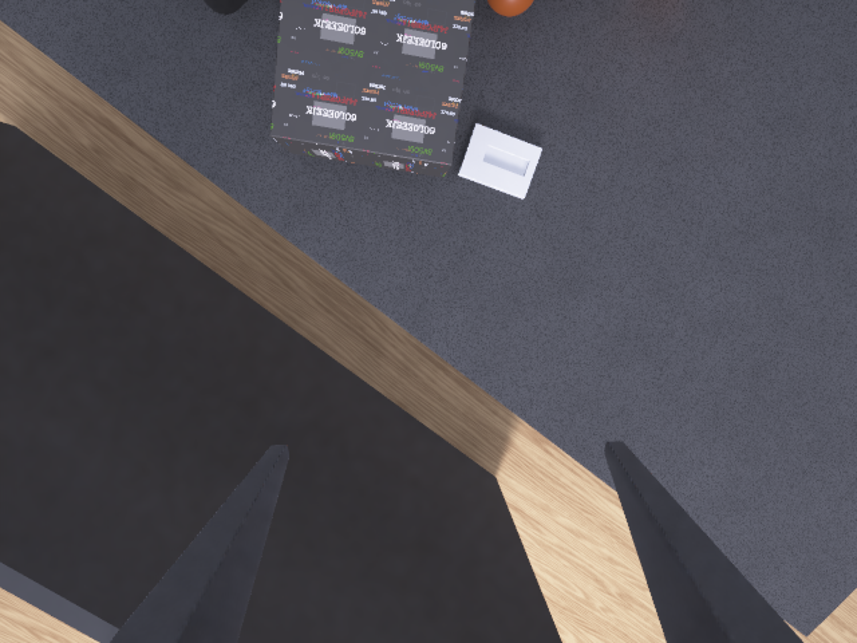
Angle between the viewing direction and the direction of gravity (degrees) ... 11
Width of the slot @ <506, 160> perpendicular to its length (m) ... 0.016
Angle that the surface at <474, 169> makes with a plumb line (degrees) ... 89
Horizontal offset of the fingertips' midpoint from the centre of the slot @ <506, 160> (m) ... 0.156
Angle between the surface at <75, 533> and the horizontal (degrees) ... 90
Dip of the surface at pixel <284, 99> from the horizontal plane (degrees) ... 0
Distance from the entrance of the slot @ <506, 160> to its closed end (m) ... 0.004
